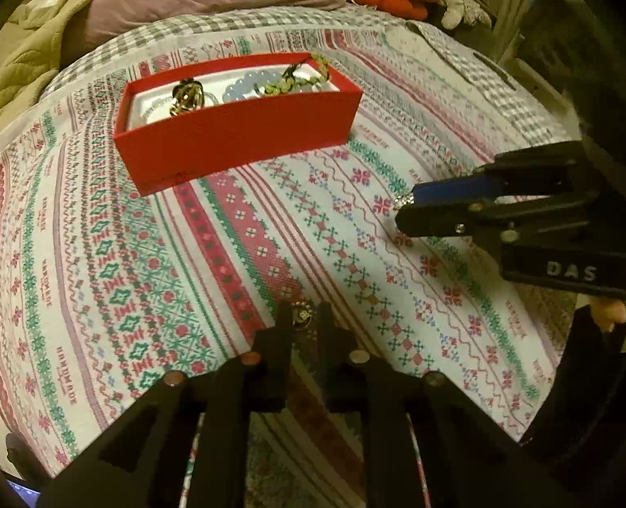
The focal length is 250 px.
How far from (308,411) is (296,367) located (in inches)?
1.00

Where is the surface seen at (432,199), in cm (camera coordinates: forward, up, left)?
(13.3, 3.2, -7.0)

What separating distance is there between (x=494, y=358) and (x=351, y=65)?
0.391 m

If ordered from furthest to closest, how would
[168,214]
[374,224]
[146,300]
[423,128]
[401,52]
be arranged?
[401,52], [423,128], [374,224], [168,214], [146,300]

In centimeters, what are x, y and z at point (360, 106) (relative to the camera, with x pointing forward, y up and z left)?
(23.7, 16.2, -5.4)

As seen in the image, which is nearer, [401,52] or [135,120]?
[135,120]

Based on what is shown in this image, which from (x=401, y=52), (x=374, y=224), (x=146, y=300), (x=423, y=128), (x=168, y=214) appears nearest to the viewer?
(x=146, y=300)

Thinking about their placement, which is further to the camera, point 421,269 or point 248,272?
point 421,269

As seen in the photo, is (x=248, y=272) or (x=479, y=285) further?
(x=479, y=285)

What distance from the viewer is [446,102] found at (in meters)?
0.295

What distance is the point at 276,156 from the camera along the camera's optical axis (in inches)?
7.30

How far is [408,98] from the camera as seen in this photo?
270 mm

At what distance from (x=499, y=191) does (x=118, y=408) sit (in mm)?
248

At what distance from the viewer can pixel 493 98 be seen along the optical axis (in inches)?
13.15

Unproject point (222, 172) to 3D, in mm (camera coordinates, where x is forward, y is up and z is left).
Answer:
(170, 61, 67)

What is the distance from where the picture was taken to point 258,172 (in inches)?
6.81

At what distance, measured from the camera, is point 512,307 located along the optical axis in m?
0.158

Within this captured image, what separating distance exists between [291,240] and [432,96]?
1.092 ft

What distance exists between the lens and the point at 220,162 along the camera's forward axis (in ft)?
0.537

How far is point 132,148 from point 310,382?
171 millimetres

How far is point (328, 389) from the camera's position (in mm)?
70

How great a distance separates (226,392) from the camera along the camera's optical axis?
0.200 feet

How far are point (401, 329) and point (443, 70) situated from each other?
52.9 centimetres
